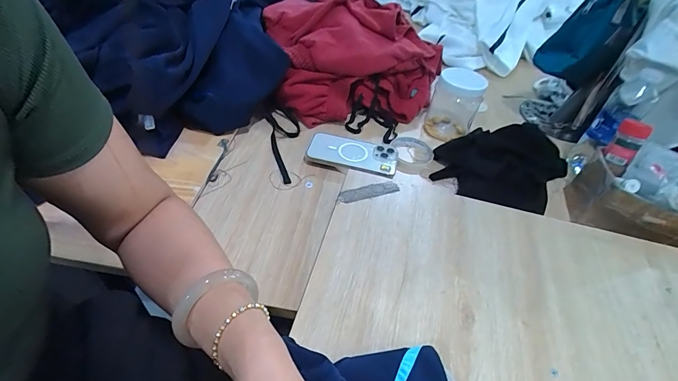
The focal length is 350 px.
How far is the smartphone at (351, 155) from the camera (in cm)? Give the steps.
Opposite edges: (308, 146), (396, 163)
Physical size across the view ≈ 16.5 cm
Size in the image = sqrt((396 - 308)^2 + (163 - 146)^2) = 90 px
Distance = focal length * physical size / size in the image = 350 * 16.5 / 90 = 64.2 cm
